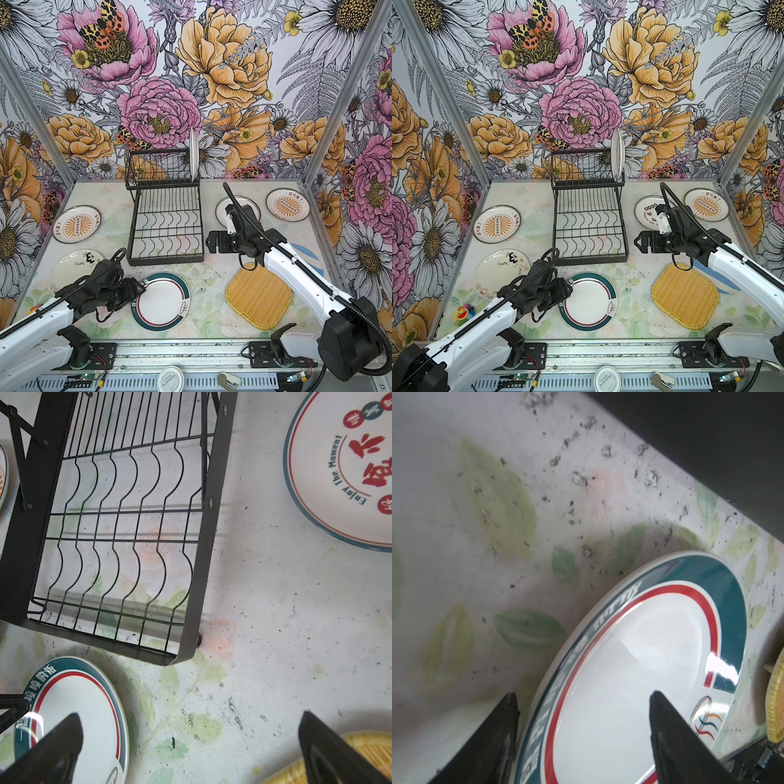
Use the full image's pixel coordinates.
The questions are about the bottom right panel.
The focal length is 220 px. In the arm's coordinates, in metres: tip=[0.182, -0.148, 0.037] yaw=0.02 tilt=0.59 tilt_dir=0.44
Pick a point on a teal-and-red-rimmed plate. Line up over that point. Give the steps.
Teal-and-red-rimmed plate: pixel (636, 663)
Where the gripper would land: (567, 687)
Error right in the picture ≈ 0.052 m
Error up in the picture ≈ -0.009 m, after correcting for the viewing angle (in raw pixels, the point is above the landing spot)
Picture right, in the arm's axes = (cos(yaw), sin(yaw)) = (cos(0.02), sin(0.02)) = (1.000, 0.020)
Picture up, in the arm's axes = (-sin(yaw), cos(yaw)) = (-0.020, 1.000)
Move = error right × picture right + error up × picture up = 0.052 × (1.000, 0.020) + (-0.009) × (-0.020, 1.000) = (0.052, -0.008) m
Target = tip + move = (0.182, -0.148) + (0.052, -0.008) = (0.234, -0.156) m
Length of the move = √(0.052² + (-0.008)²) = 0.053 m
Already lined up (within 0.02 m)? 0.053 ≥ 0.02, so no
